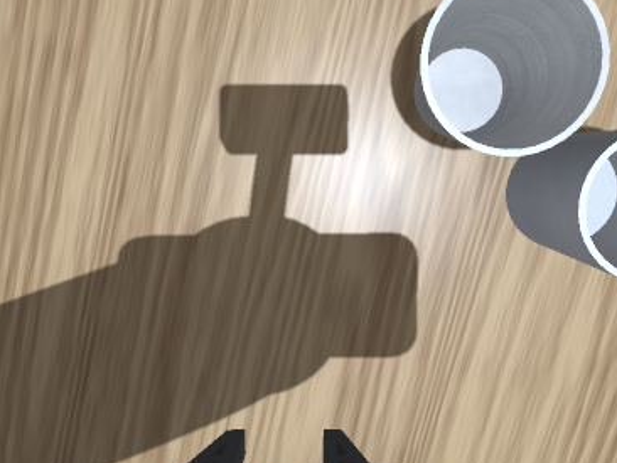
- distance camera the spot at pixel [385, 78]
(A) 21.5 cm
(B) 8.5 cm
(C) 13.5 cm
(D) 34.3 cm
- (D)
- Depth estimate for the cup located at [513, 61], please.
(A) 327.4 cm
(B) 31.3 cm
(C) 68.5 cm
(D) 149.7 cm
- (B)
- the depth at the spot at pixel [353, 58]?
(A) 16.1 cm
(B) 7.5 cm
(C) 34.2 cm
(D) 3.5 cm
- (C)
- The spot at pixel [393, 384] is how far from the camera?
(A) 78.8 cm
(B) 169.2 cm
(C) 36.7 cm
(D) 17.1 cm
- (C)
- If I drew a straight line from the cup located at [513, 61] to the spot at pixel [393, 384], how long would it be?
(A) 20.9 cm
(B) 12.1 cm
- (A)
